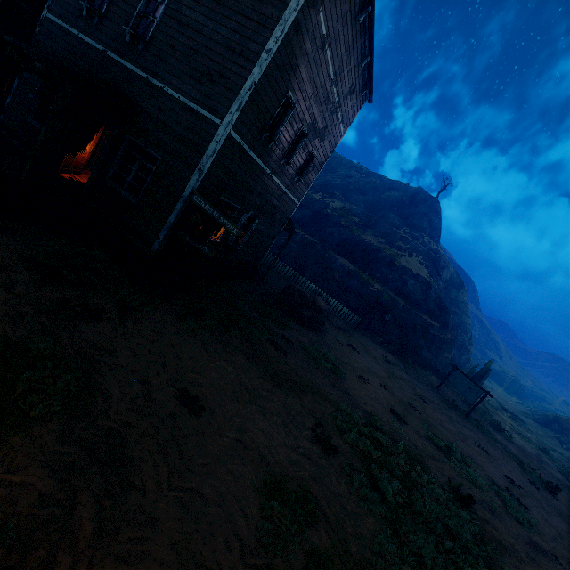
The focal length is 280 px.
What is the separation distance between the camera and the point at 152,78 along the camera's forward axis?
8.14 meters

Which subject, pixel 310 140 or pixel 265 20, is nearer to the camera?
pixel 265 20

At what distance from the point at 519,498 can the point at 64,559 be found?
1575cm

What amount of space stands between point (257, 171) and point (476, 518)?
12.6 meters

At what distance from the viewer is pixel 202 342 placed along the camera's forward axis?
7.50 m

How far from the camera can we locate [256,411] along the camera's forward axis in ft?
21.6

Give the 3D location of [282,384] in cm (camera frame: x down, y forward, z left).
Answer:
(286, 821, 6)

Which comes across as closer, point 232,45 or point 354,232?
point 232,45

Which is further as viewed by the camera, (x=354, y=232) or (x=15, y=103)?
(x=354, y=232)

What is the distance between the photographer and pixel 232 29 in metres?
7.43

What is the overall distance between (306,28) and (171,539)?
1111cm

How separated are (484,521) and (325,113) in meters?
14.8

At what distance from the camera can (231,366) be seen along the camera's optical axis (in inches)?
290

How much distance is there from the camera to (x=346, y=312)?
21094mm

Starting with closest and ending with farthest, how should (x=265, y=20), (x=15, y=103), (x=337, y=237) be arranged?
1. (x=265, y=20)
2. (x=15, y=103)
3. (x=337, y=237)

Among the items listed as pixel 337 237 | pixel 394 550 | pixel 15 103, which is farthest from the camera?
pixel 337 237

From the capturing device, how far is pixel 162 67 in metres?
8.05

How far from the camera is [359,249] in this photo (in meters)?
30.0

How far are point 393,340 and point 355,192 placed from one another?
30.1 meters

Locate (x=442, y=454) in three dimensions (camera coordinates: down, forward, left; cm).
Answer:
(639, 1073, -592)

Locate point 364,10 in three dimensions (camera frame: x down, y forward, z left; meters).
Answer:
(-8.95, 9.28, -2.60)

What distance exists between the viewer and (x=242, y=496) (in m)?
4.54

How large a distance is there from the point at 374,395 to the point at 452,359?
2007 centimetres
